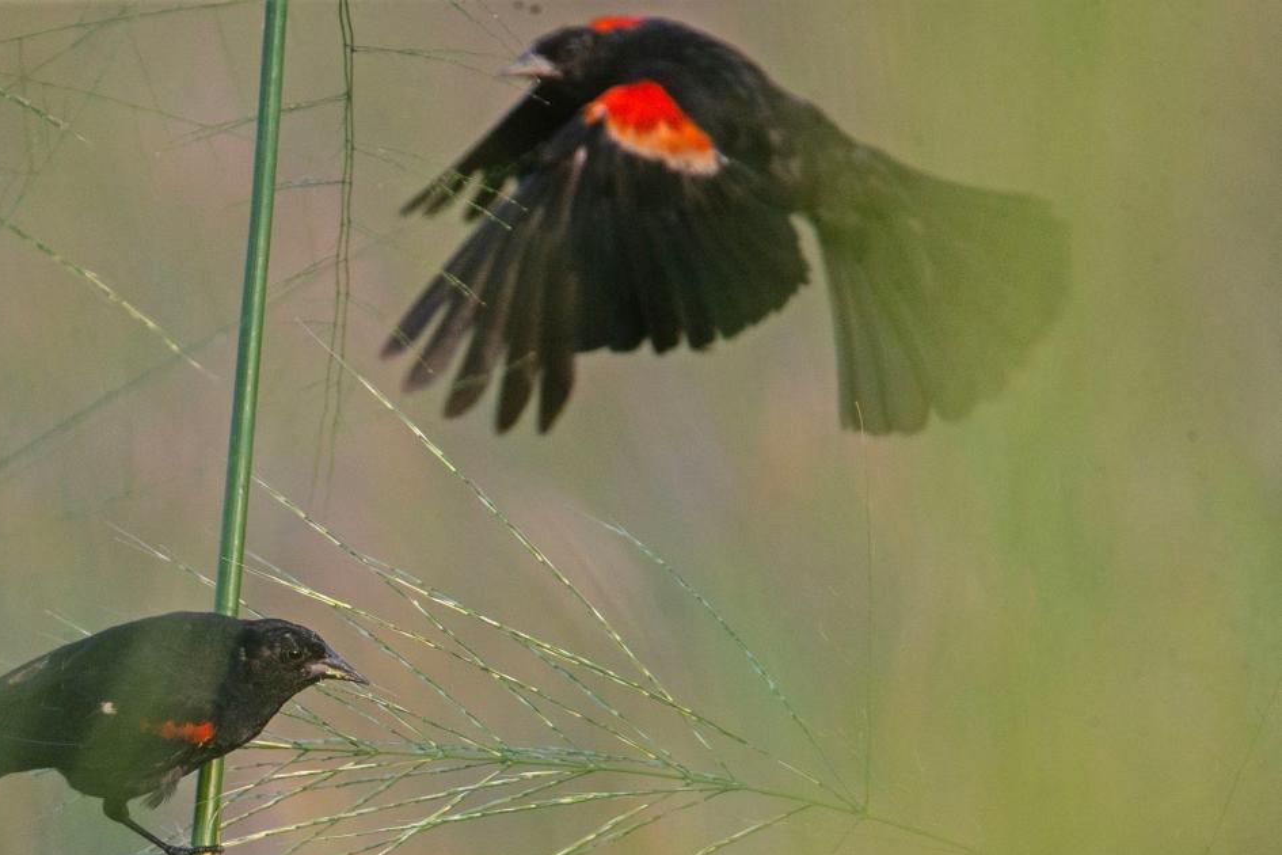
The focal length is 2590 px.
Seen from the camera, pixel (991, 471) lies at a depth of 15.2in.
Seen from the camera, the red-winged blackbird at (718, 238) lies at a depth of 31.3in.
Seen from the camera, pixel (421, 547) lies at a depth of 31.6in.
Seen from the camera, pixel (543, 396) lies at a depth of 31.7in.
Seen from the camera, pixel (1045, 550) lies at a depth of 15.1in.
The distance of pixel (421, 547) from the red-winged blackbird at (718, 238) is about 5.2in.
